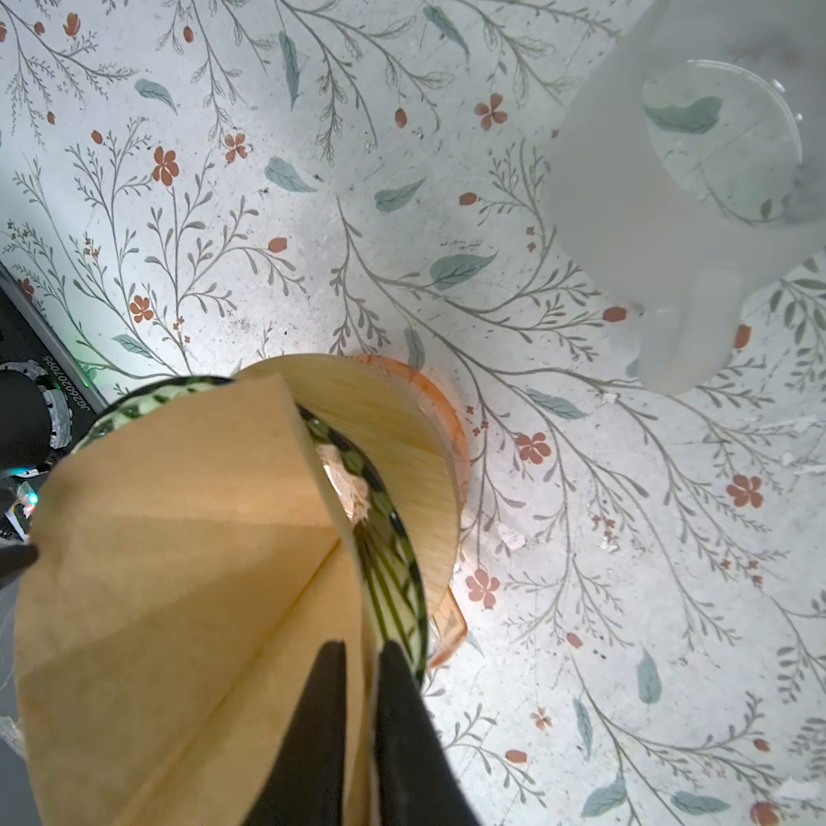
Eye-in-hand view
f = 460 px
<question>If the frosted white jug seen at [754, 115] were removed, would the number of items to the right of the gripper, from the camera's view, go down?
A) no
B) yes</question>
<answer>B) yes</answer>
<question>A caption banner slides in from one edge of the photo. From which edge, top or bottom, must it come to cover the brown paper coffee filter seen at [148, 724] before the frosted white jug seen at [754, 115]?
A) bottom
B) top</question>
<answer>A) bottom</answer>
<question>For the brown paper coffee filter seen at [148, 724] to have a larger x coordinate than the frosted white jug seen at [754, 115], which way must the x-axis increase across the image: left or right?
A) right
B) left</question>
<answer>B) left</answer>
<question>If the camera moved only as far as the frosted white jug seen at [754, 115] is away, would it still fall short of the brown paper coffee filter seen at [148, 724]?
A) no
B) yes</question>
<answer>A) no</answer>
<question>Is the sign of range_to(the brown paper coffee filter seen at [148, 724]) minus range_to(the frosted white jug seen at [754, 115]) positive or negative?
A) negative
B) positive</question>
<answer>A) negative</answer>
